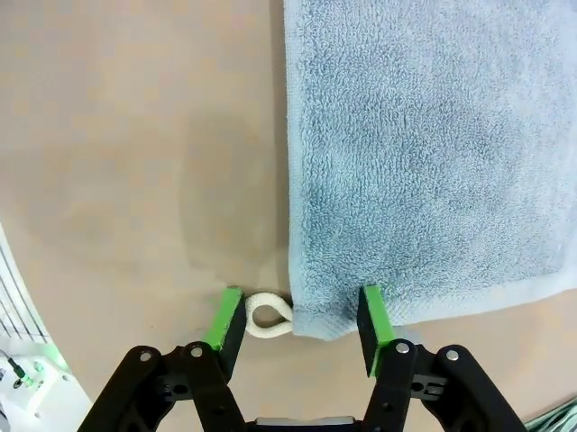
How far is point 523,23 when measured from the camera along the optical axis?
3.99 inches

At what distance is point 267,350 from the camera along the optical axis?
0.168 m

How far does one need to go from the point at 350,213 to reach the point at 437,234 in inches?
1.77

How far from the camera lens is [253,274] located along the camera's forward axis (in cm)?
14.8

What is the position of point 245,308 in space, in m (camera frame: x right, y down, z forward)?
(-0.021, 0.039, 0.147)

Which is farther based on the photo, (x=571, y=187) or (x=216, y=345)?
(x=571, y=187)

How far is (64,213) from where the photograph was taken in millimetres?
132

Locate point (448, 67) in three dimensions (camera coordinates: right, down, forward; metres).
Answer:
(0.064, -0.064, 0.112)

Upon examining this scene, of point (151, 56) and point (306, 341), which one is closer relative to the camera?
point (151, 56)

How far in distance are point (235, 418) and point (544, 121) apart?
0.179m

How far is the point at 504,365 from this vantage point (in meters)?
0.192

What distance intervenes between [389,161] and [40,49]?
16.4cm

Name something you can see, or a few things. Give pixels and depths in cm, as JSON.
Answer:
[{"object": "small white loop tag", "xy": [269, 318], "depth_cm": 16.0}]

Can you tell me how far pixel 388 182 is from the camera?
132mm

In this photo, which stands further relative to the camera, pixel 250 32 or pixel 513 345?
pixel 513 345

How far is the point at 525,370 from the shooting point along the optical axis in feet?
0.655

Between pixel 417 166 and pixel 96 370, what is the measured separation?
226 millimetres

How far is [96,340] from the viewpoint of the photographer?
6.49 inches
